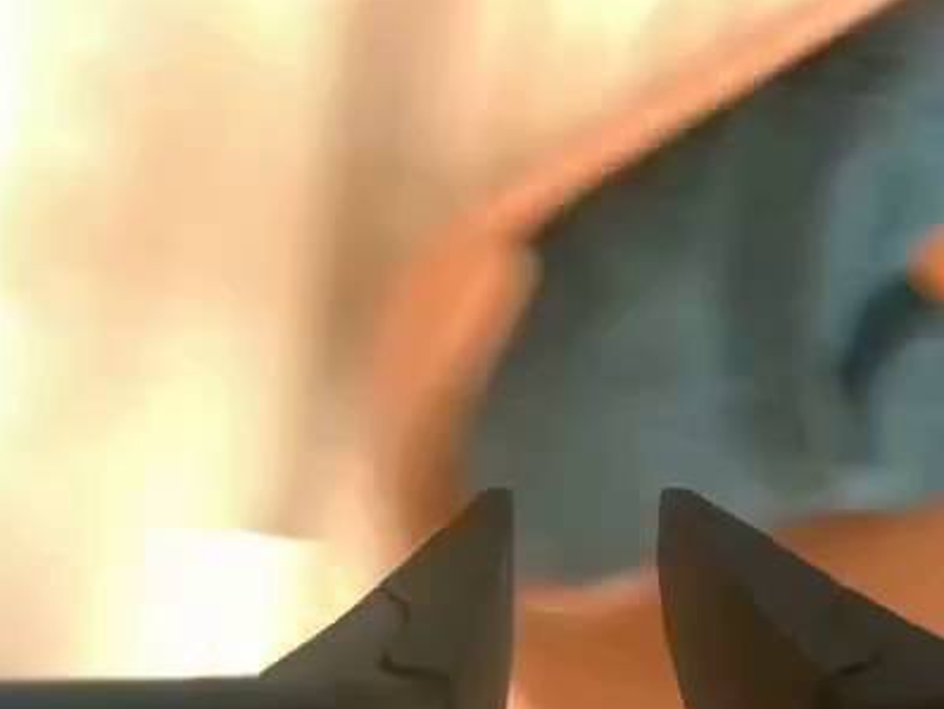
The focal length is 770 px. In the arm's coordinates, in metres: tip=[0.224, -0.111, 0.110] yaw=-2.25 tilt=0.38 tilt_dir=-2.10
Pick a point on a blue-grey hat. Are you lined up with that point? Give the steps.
Blue-grey hat: pixel (788, 360)
Spot straight below the gripper: (394, 330)
Offset right in the image ≈ 0.095 m
Offset up in the image ≈ -0.003 m
Image right, in the arm's axes = (cos(yaw), sin(yaw)) = (cos(-2.25), sin(-2.25)) = (-0.628, -0.778)
Image up, in the arm's axes = (-sin(yaw), cos(yaw)) = (0.778, -0.628)
Move = offset right × image right + offset up × image up = 0.095 × (-0.628, -0.778) + (-0.003) × (0.778, -0.628) = (-0.062, -0.072) m
New position = tip + move = (0.224, -0.111) + (-0.062, -0.072) = (0.162, -0.183) m
Length of the move = √((-0.062)² + (-0.072)²) = 0.095 m
Lined up (within 0.02 m)? 0.095 ≥ 0.02, so no
